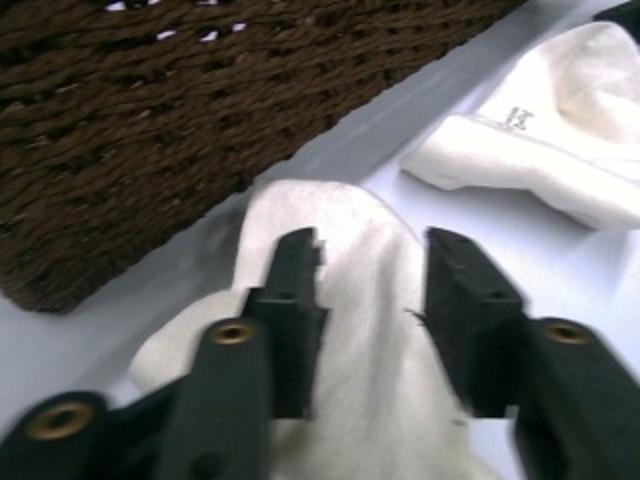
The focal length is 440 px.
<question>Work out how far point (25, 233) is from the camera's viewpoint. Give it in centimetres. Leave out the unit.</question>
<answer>11.2</answer>
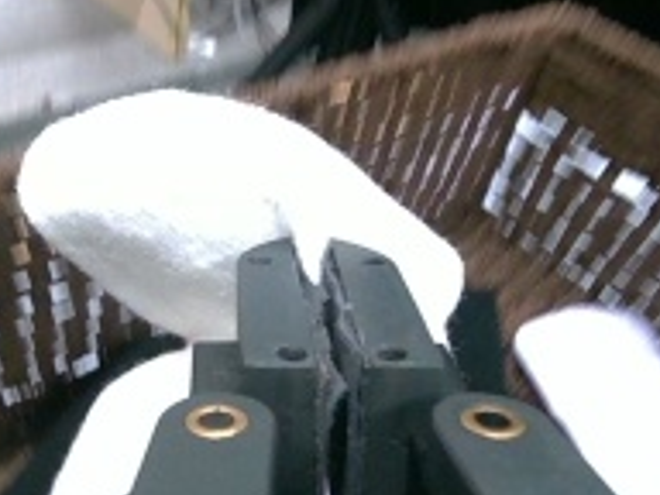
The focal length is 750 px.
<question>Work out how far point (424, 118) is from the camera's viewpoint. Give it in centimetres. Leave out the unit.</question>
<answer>32.2</answer>
